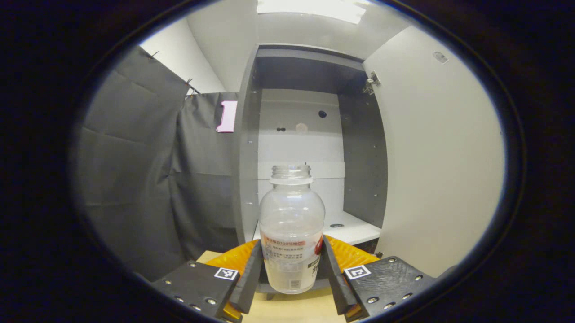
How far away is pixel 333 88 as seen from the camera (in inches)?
21.11

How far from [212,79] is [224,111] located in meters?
1.678

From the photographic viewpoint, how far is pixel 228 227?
0.777 metres

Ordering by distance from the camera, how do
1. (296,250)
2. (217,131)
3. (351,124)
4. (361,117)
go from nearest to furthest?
(296,250) < (361,117) < (351,124) < (217,131)

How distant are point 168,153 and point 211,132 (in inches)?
15.25

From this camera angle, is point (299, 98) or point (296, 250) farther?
point (299, 98)

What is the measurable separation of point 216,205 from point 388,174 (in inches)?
35.49

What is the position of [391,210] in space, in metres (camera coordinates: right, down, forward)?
(0.264, 0.137, 0.273)

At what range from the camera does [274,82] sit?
0.519 meters

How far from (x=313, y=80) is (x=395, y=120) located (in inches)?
14.86

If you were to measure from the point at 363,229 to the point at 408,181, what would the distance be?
21.7 cm

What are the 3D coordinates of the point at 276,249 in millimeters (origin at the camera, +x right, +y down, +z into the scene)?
(-9, 83, 100)

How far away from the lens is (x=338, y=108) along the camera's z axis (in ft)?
2.000

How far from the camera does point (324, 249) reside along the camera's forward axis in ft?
0.366

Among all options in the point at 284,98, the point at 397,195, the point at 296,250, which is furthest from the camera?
the point at 284,98

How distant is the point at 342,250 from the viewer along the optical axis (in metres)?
0.098

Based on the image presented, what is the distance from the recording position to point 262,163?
54.5 cm

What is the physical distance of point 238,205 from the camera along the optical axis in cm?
24.7

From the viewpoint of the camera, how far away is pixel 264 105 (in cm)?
57.5

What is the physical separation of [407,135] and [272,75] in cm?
49.8

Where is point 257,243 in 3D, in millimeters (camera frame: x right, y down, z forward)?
(-30, 92, 122)

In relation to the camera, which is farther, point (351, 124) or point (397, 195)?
point (351, 124)
